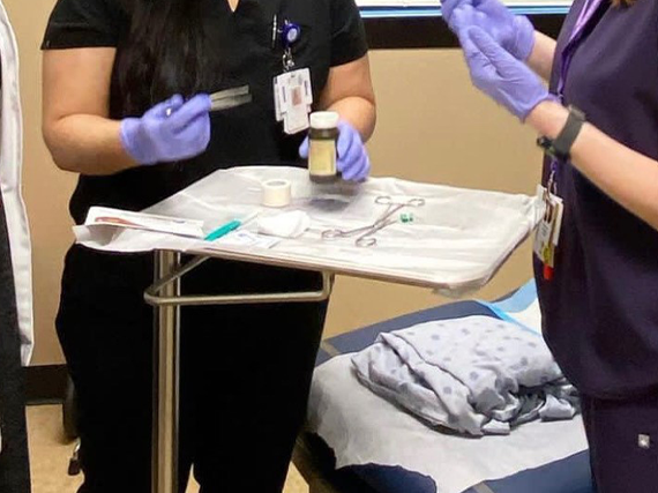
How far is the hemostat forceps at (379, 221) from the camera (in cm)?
143.8
